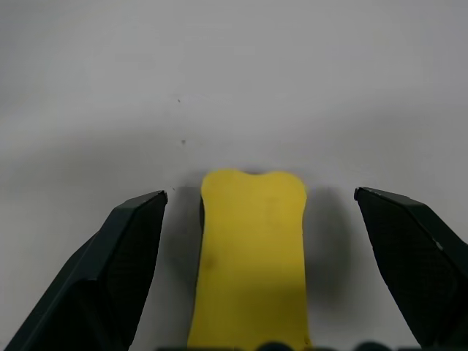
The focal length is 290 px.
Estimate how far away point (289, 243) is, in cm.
9.8
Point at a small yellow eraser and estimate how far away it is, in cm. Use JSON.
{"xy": [251, 256], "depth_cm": 9.5}
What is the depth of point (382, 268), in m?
0.086
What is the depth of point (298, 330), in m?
0.083
